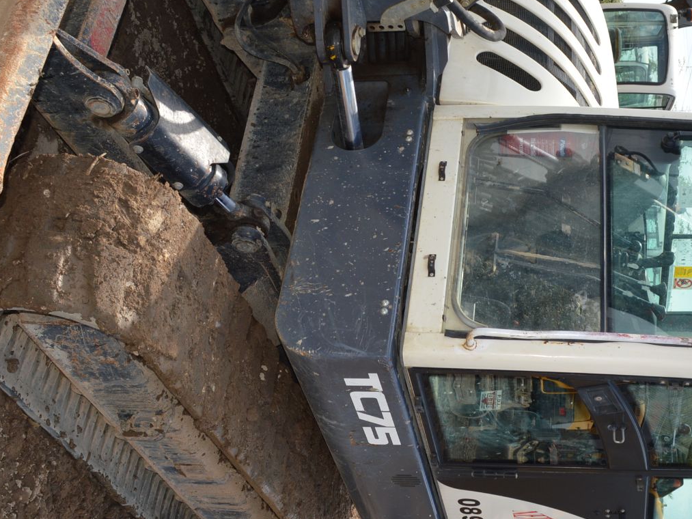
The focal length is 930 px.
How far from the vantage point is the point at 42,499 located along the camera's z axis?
129 inches

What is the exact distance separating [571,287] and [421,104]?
93 cm

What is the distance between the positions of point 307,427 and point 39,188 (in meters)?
1.43

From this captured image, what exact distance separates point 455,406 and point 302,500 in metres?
0.83

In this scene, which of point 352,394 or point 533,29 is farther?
point 533,29

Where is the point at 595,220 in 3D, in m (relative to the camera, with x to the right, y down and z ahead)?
(0.86, -0.13, 3.12)

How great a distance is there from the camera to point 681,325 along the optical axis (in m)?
2.95

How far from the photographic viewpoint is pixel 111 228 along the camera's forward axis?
2.79m

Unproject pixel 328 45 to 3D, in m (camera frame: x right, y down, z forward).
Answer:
(-0.06, -0.73, 3.20)

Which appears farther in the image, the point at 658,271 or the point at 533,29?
the point at 533,29

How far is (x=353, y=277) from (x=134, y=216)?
71 centimetres

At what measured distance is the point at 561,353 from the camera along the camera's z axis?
9.28 ft

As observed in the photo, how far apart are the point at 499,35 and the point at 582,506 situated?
5.77 feet

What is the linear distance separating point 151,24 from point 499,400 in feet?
6.49

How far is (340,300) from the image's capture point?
3060 millimetres

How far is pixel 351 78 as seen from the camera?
3242 millimetres

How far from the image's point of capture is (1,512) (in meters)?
3.12

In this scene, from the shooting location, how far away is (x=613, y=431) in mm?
3002

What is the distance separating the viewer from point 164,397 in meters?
3.06

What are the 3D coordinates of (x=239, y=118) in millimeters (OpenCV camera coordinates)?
(-473, -637, 4271)
